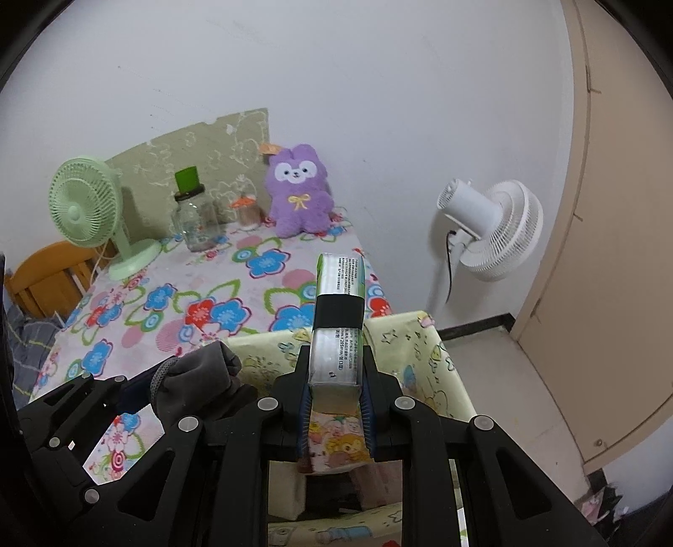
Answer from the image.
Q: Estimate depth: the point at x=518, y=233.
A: 45.3 cm
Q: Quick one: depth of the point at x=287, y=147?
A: 55.1 cm
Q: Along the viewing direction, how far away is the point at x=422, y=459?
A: 5.3 cm
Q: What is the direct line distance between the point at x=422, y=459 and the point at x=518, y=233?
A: 57.6 cm
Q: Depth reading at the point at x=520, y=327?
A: 105.8 cm
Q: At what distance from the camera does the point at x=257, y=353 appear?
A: 20.1 cm
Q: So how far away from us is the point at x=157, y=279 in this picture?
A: 45.6 cm
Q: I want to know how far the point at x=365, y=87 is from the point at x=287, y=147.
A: 24.5 cm
